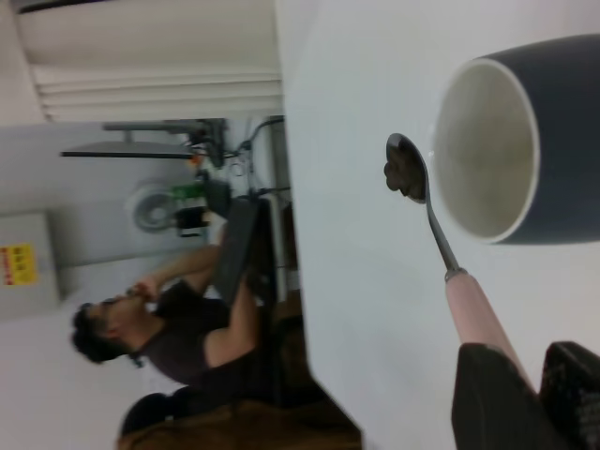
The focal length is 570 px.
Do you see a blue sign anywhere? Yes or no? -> No
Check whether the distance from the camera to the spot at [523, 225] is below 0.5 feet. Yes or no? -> No
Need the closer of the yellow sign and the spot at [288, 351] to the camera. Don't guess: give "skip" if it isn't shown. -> The spot at [288, 351]
